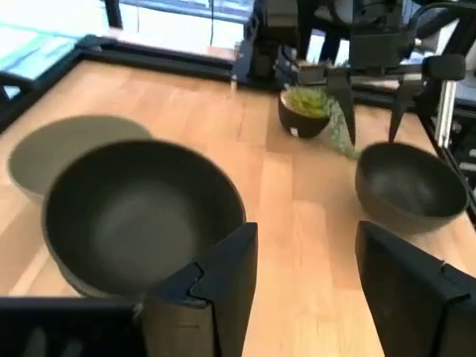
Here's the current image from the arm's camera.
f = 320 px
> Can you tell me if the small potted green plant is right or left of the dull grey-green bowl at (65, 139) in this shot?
right
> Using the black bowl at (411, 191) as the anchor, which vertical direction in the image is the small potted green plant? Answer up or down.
up
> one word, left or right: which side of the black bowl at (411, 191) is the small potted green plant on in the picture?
left
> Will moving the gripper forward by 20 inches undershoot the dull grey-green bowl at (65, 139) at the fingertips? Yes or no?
No
